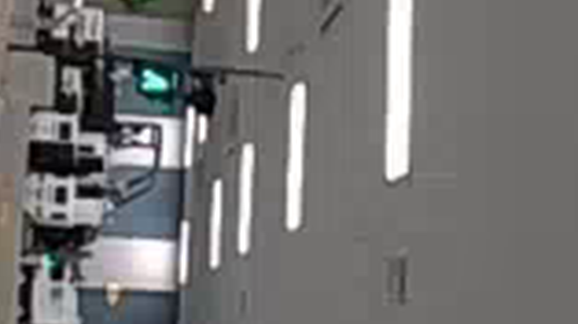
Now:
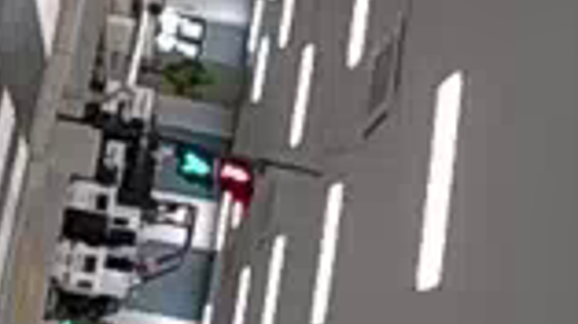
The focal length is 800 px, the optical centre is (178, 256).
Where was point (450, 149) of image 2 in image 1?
[408, 34]
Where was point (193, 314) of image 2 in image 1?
[170, 234]
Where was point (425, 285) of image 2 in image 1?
[394, 175]
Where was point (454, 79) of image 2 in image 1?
out of view
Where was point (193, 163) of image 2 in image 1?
[152, 80]
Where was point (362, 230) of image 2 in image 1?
[328, 127]
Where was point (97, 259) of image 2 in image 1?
[68, 189]
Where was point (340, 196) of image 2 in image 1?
[303, 97]
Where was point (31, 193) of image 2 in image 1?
out of view
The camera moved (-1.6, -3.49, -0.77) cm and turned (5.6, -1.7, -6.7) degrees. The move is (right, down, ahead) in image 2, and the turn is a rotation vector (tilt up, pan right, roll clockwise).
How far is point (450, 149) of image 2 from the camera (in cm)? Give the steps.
In image 1: (408, 34)
Lens distortion: small
Without the rotation = (408, 34) rotated by (-5.6, 1.7, 6.7) degrees = (449, 144)
Parallax in y = 144 - 149 = -5 px, too small to triangulate
Depth ~ 442.8 cm
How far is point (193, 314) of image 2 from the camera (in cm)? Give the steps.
In image 1: (170, 234)
Lens distortion: small
Without the rotation = (170, 234) rotated by (-5.6, 1.7, 6.7) degrees = (192, 313)
Parallax in x = 192 - 193 = -1 px, too small to triangulate
Depth ~ 1344.8 cm
